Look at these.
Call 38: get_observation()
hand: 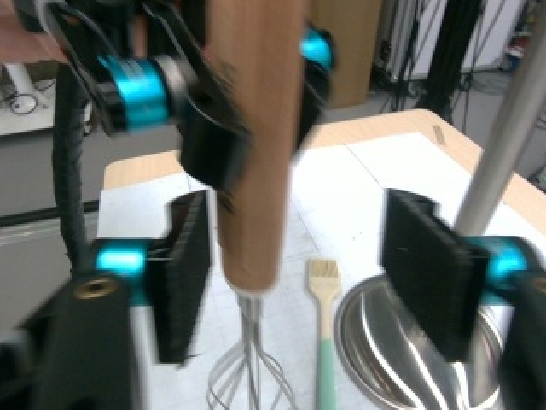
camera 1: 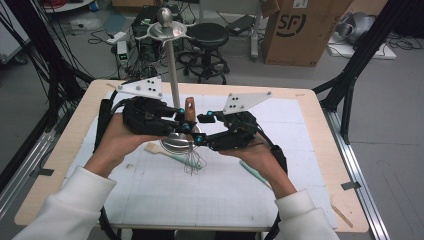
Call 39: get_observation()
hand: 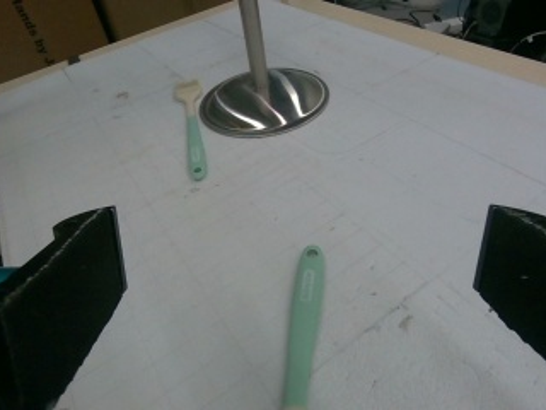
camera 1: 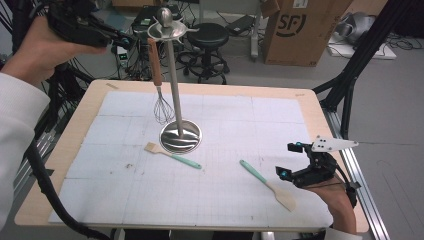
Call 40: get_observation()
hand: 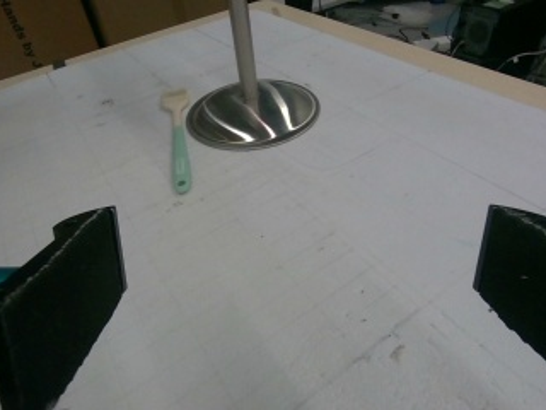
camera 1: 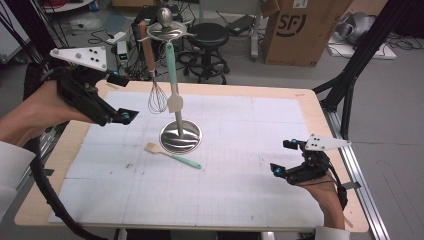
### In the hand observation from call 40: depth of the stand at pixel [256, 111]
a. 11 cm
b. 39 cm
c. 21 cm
b

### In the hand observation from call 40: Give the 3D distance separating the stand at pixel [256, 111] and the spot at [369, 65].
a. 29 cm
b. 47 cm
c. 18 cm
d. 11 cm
c

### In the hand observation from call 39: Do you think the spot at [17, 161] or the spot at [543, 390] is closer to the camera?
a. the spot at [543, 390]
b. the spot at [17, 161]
a

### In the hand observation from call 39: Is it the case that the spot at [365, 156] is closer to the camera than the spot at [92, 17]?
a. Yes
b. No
a

